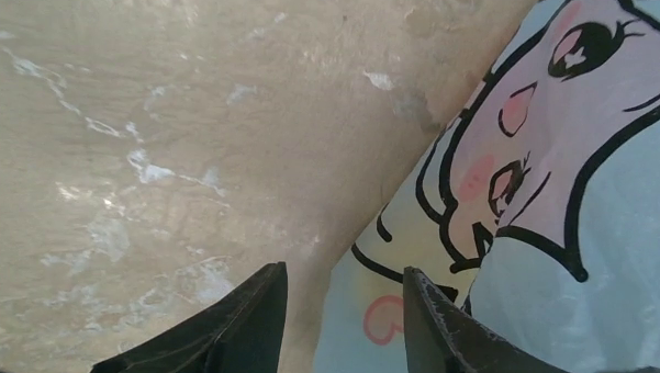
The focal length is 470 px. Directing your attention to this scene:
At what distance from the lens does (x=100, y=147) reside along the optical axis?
19.4 centimetres

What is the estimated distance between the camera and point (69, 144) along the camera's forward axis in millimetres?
192

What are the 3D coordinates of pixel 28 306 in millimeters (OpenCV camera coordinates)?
(-127, 51, 208)

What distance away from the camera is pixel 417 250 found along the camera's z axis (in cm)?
18.5

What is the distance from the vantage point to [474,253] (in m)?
0.166

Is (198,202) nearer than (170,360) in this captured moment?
No

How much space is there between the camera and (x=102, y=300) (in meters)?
0.213

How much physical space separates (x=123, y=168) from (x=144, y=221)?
2.4 cm

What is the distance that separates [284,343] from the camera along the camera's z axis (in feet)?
0.770

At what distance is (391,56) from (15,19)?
140 mm

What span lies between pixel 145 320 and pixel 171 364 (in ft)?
0.524

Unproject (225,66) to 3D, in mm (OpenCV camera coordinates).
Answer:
(-41, -48, 193)

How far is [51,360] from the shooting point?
21.7cm

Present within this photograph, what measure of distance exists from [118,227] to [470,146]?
0.492 ft

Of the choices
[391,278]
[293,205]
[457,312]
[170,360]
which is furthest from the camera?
[293,205]

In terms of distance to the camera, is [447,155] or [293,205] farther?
[293,205]

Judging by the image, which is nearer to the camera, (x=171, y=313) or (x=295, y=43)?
(x=295, y=43)

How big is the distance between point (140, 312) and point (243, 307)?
135mm

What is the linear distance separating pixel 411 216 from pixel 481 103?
0.056m

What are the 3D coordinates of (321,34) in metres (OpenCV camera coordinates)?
(-0.003, -0.062, 0.195)

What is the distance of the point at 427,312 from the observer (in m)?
0.101

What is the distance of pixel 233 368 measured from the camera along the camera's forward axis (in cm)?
8.4

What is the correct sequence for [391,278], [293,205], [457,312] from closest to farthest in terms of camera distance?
1. [457,312]
2. [391,278]
3. [293,205]
